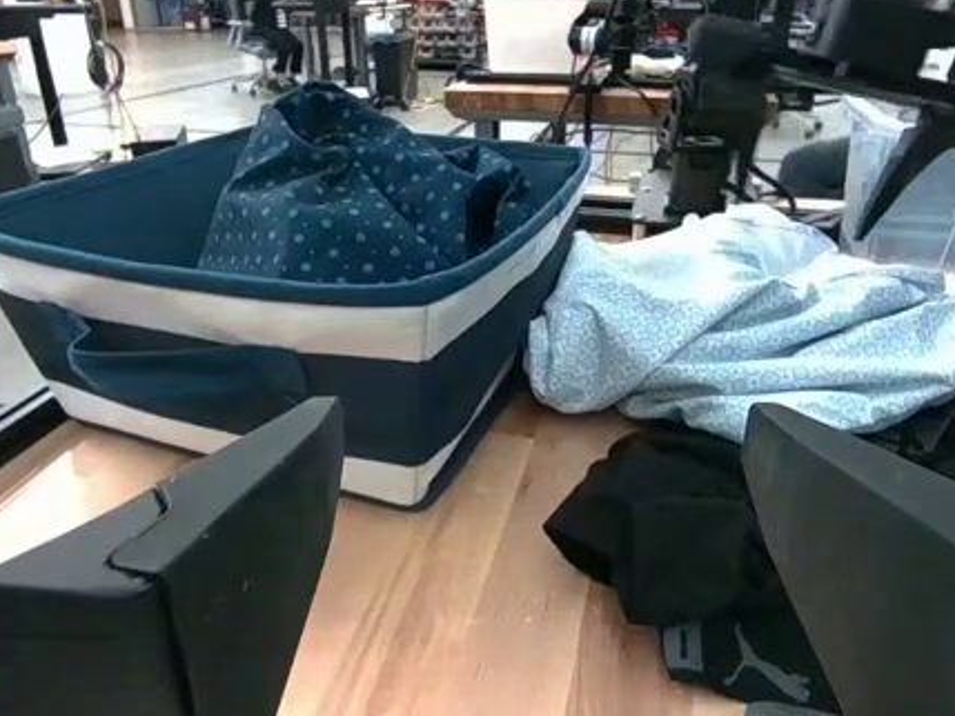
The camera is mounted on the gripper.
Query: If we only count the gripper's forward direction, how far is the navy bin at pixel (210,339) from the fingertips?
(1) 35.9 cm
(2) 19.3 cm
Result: 2
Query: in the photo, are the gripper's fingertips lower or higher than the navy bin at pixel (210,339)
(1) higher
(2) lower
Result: 2
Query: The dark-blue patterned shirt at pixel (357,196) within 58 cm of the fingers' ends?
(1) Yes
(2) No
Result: 1
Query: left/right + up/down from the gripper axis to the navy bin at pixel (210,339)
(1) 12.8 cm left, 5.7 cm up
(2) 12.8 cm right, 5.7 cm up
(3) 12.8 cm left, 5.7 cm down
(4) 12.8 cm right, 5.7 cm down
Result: 3
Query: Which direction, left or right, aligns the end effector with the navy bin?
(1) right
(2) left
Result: 2
